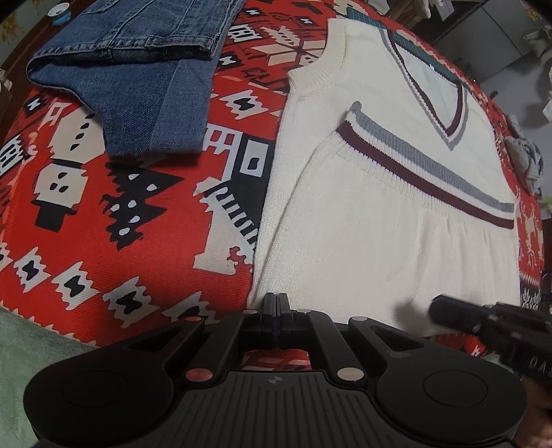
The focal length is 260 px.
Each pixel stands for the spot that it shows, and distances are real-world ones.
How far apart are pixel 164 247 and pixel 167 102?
9.6 centimetres

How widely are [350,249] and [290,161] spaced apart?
0.256 ft

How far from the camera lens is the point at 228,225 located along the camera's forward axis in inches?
6.61

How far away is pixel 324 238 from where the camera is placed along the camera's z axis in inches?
7.04

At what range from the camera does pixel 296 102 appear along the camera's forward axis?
7.42 inches

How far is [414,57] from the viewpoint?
10.77 inches

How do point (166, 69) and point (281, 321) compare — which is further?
point (166, 69)

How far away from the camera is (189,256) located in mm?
158

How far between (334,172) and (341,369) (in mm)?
155

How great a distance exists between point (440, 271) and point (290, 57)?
0.253m

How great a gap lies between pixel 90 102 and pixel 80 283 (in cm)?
12.7

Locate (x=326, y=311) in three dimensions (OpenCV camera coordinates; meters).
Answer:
(0.035, 0.050, 0.173)

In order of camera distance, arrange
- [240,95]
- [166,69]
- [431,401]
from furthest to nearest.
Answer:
[240,95] → [166,69] → [431,401]

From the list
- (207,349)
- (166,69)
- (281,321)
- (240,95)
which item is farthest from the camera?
(240,95)

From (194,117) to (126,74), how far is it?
0.082 m

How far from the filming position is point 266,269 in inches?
6.47

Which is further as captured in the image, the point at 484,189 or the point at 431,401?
the point at 484,189

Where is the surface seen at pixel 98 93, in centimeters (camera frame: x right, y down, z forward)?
(-12.9, -10.8, 13.2)

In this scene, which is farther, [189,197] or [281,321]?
[189,197]

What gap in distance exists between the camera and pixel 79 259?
0.441 ft

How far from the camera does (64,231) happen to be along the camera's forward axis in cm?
13.2

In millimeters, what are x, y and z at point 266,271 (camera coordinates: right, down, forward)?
(-5, 20, 164)

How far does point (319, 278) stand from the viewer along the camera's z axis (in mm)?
174
